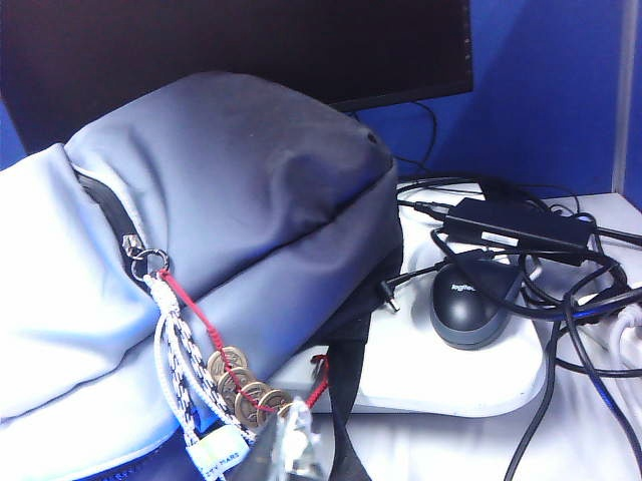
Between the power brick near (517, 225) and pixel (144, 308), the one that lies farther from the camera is the power brick near (517, 225).
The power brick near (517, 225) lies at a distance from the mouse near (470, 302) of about 16 centimetres.
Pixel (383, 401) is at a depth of 31 centimetres.
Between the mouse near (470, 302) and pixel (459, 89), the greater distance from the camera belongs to pixel (459, 89).
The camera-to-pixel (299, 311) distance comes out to 30 centimetres.
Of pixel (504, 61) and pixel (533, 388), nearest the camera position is pixel (533, 388).
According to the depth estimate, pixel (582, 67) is 60 centimetres from the camera.
